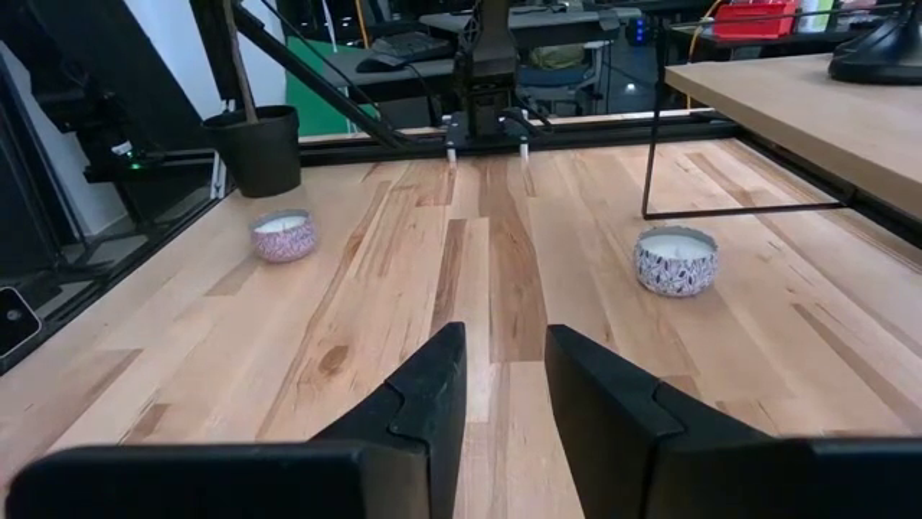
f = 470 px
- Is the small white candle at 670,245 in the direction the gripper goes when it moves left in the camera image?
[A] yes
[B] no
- [B] no
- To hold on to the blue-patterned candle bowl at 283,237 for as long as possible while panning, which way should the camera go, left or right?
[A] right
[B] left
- [B] left
